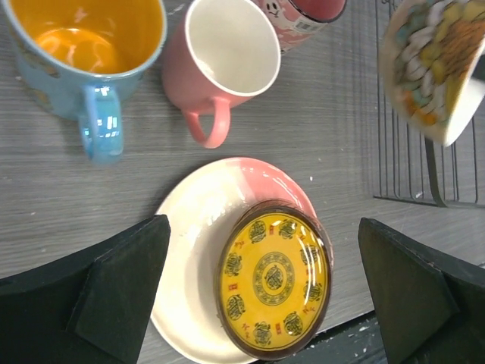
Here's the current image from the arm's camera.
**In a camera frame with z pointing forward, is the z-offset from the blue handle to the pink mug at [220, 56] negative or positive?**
positive

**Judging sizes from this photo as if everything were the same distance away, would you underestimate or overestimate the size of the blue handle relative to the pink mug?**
overestimate

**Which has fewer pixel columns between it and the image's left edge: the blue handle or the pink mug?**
the blue handle

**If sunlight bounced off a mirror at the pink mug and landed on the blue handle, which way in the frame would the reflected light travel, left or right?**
left

